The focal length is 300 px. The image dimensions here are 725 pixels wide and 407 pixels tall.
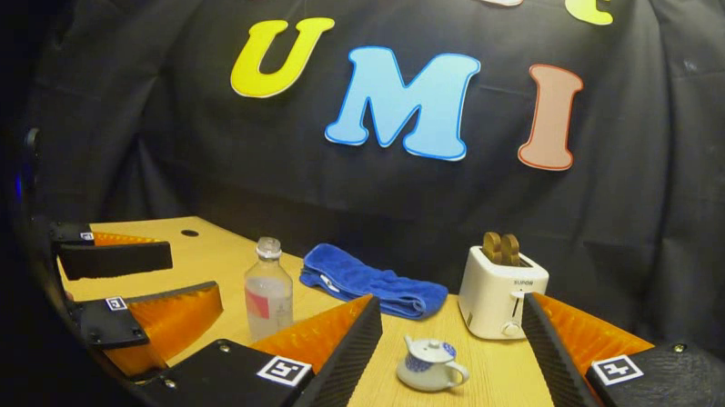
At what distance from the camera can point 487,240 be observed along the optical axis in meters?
0.551

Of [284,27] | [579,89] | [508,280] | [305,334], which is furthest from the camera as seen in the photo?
[284,27]

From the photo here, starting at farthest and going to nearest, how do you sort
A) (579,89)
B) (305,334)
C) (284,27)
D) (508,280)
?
(284,27) > (579,89) > (508,280) > (305,334)

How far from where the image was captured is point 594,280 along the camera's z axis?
54.9cm

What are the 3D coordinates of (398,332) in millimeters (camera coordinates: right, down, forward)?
(50, 271, 491)

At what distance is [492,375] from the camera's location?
346 mm

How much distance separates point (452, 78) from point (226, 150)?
68.1 cm

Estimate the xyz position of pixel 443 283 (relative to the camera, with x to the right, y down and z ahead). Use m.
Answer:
(0.195, 0.239, 0.702)

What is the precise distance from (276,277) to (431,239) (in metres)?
0.453

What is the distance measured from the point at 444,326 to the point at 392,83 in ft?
2.107

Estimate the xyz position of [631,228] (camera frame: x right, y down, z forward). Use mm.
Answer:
(636, 93, 479)

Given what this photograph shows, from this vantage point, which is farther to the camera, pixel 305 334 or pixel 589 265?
pixel 589 265

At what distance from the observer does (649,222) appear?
0.440m

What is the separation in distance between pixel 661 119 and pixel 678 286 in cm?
50.3

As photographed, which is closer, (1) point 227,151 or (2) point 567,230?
(2) point 567,230

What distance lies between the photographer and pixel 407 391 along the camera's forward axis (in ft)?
1.071

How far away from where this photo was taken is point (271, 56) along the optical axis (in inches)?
28.39

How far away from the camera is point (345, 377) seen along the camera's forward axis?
0.096 metres

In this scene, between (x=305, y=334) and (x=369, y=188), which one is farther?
(x=369, y=188)

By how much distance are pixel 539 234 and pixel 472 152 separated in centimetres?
29.4

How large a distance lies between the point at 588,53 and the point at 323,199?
868 mm

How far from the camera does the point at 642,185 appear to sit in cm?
46.6

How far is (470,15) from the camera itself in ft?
1.969
